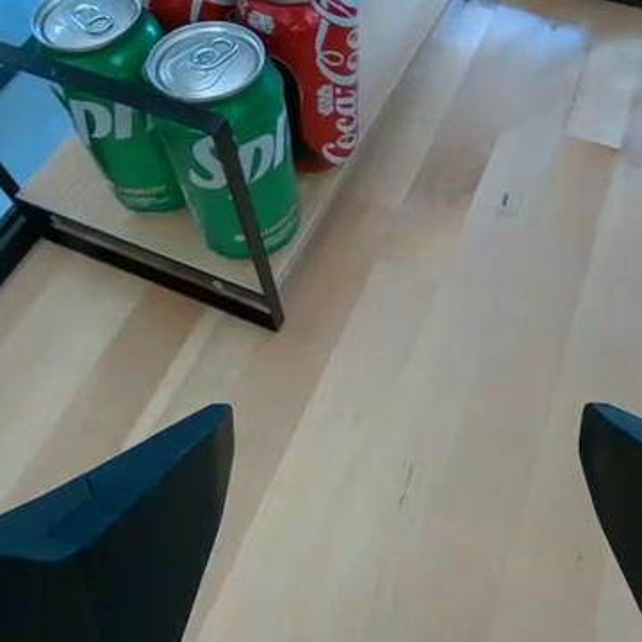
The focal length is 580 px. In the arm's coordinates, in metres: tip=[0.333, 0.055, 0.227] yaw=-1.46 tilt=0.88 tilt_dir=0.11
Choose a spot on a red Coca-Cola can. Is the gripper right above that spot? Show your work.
Red Coca-Cola can: at (325, 38)
Going straight down, the gripper lands at: (371, 583)
Offset right in the image: about -0.021 m
Offset up in the image: about 0.242 m
Image right, in the arm's axes = (cos(yaw), sin(yaw)) = (cos(-1.46), sin(-1.46)) = (0.111, -0.994)
Image up, in the arm's axes = (-sin(yaw), cos(yaw)) = (0.994, 0.111)
Move = offset right * image right + offset up * image up = -0.021 * (0.111, -0.994) + 0.242 * (0.994, 0.111) = (0.238, 0.048) m
Goal = tip + move = (0.333, 0.055) + (0.238, 0.048) = (0.571, 0.103) m
Distance to move = sqrt(0.238^2 + 0.048^2) = 0.243 m
Lined up (within 0.02 m)? 0.243 >= 0.02, so no
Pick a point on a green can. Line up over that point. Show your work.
Green can: at (98, 34)
Going straight down, the gripper lands at: (371, 583)
Offset right in the image: about -0.130 m
Offset up in the image: about 0.223 m
Image right, in the arm's axes = (cos(yaw), sin(yaw)) = (cos(-1.46), sin(-1.46)) = (0.111, -0.994)
Image up, in the arm's axes = (-sin(yaw), cos(yaw)) = (0.994, 0.111)
Move = offset right * image right + offset up * image up = -0.130 * (0.111, -0.994) + 0.223 * (0.994, 0.111) = (0.207, 0.154) m
Goal = tip + move = (0.333, 0.055) + (0.207, 0.154) = (0.540, 0.209) m
Distance to move = sqrt(0.207^2 + 0.154^2) = 0.258 m
Lined up before moving (within 0.02 m)? 0.258 >= 0.02, so no
